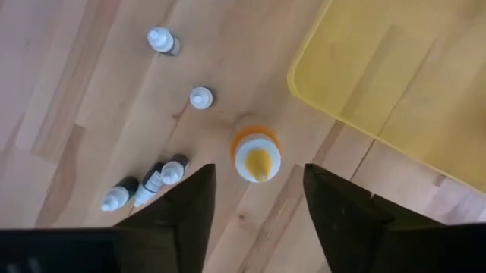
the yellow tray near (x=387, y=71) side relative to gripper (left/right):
right
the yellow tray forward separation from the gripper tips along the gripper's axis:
0.139 m
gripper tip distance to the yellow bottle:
0.035 m
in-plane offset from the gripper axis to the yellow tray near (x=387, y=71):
0.126 m to the right / 0.031 m up
